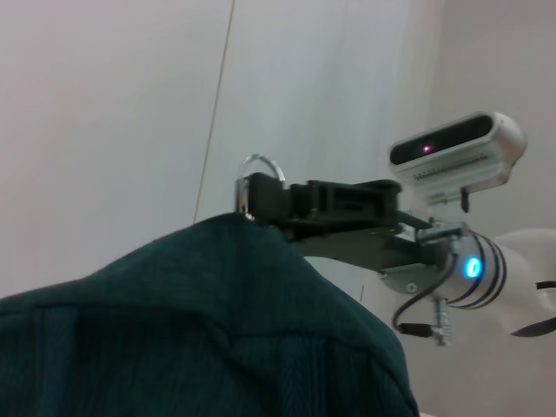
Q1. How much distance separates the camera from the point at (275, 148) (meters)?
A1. Looks like 0.835 meters.

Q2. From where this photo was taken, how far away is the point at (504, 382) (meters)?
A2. Roughly 1.442 meters from the viewpoint.

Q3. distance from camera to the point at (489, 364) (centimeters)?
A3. It's 146.2 centimeters away.

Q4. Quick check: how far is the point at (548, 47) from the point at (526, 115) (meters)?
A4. About 0.205 meters, straight-line.

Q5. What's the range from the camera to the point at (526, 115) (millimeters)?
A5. Its depth is about 1504 millimeters.

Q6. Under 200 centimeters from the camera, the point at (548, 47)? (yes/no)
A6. Yes

